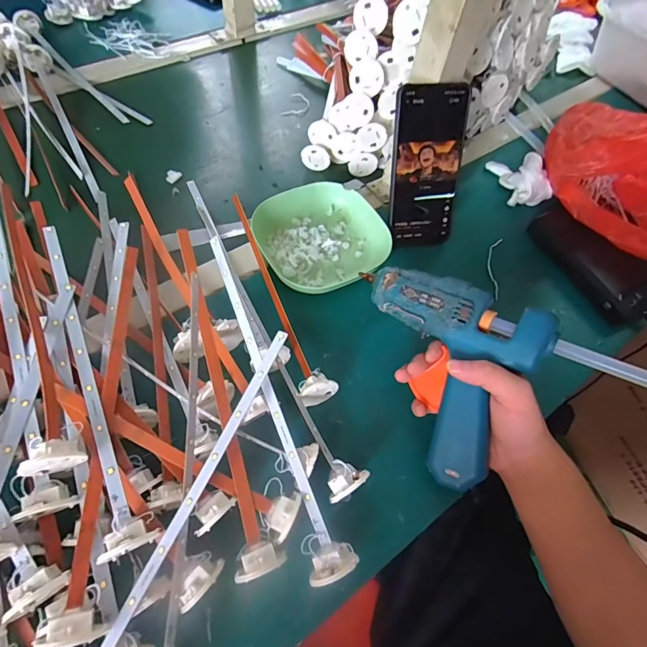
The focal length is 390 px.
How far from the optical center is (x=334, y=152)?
20.61 inches

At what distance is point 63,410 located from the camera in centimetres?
30.0

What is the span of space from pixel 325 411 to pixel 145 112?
1.705 feet

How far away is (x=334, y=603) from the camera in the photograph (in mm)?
297

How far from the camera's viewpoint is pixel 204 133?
576 mm

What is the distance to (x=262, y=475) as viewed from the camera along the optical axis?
1.035 ft

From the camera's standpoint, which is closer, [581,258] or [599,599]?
[599,599]

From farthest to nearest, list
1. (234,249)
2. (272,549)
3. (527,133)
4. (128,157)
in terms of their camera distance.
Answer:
(527,133) → (128,157) → (234,249) → (272,549)

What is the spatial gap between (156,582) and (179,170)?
18.39 inches

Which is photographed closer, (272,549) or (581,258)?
(272,549)

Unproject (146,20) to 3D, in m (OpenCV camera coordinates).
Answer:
(-0.335, -0.574, 0.745)

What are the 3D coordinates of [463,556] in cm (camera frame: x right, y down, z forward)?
(15.8, 26.3, 44.0)

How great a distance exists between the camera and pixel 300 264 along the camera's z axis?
43.9 centimetres

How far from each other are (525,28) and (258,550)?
2.239ft

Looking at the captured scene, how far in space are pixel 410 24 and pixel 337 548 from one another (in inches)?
20.02

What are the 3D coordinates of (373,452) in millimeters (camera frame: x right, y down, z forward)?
(45, 117, 354)

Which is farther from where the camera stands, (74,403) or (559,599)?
(559,599)

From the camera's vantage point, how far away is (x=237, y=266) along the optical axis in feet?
1.450

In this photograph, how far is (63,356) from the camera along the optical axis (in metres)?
0.324

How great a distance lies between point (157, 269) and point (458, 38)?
0.366 meters

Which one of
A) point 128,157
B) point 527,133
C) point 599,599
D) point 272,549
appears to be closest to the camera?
point 272,549

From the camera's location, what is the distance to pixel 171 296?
395mm

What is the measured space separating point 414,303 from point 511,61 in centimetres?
40.4
